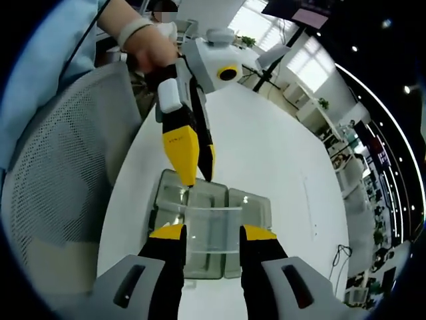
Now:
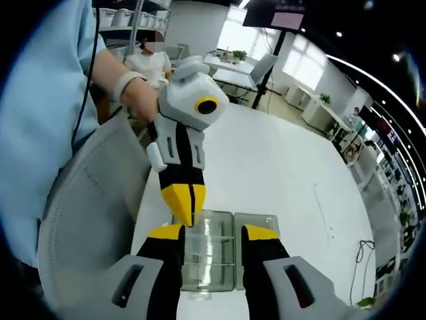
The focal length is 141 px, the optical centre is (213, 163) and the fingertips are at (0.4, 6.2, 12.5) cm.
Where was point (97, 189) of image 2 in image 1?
[76, 140]
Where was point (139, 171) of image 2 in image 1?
[126, 129]
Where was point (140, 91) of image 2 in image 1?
[154, 36]
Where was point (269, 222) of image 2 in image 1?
[262, 204]
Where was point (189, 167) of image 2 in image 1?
[199, 119]
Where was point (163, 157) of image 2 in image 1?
[180, 95]
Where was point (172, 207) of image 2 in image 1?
[171, 158]
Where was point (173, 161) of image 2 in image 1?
[188, 104]
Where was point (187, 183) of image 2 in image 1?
[197, 134]
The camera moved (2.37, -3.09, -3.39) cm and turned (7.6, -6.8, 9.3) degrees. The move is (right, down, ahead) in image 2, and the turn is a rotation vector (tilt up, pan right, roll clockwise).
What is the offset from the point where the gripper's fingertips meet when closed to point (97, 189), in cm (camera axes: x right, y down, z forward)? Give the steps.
Same point in image 1: (76, 140)
Lens distortion: too large to triangulate
Estimated depth ~ 19.6 cm
Right of the camera ~ -21.9 cm
Down from the camera ~ 4.9 cm
Offset = (right, down, depth) - fingertips = (-21.9, 4.9, 19.6) - (0.4, 6.2, 12.5) = (-22.3, -1.3, 7.1) cm
Between the fingers? no
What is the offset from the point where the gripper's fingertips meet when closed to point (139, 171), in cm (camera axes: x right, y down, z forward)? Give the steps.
Same point in image 1: (126, 129)
Lens distortion: too large to triangulate
Estimated depth ~ 30.8 cm
Right of the camera ~ -17.9 cm
Down from the camera ~ 1.9 cm
Offset = (right, down, depth) - fingertips = (-17.9, 1.9, 30.8) - (0.4, 6.2, 12.5) = (-18.3, -4.3, 18.3) cm
Between the fingers? no
